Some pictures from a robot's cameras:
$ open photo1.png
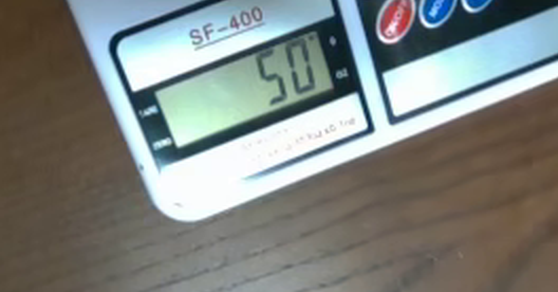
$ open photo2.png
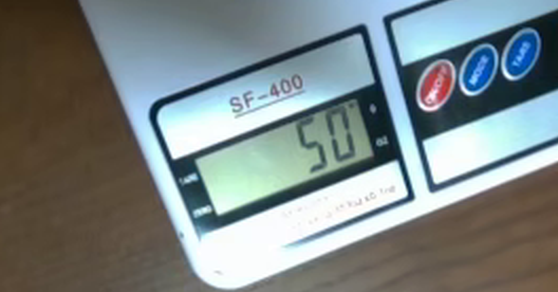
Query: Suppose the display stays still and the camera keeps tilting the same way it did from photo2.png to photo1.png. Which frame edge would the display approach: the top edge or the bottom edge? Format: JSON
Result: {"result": "the top edge"}
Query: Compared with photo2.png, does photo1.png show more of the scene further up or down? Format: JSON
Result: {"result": "down"}
